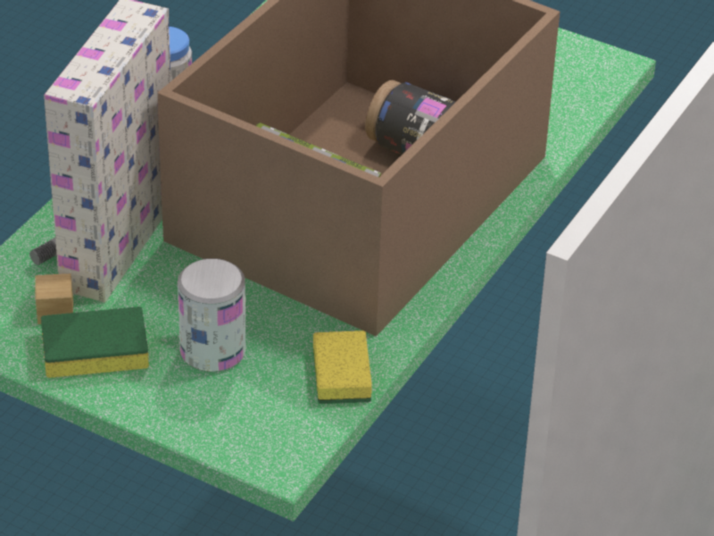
Which is nearest the camera out of the cube at (53, 295) and the spot at pixel (413, 384)? Reply in plain English. The cube at (53, 295) is nearer.
How far into the scene is the sponge at (95, 341), counting from the camera? Give it in m. A rough figure will do. Reply in plain English. Somewhere near 2.6 m.
What's the as-the-crow-flies distance from the cube at (53, 295) to the can at (211, 314)? Give it in m. A rough figure will do. Reply in plain English. About 0.2 m.
Distance of the spot at pixel (437, 37) from the lens? Give it in m. A rough figure will do. Reply in plain English. Estimated at 2.8 m.
Which lies at a shorter distance from the camera: the can at (211, 314) or the spot at pixel (462, 319)? Reply in plain English. The can at (211, 314), it seems.
So which is further, the spot at pixel (51, 417) or the spot at pixel (655, 303)? Reply in plain English. The spot at pixel (51, 417), by depth.
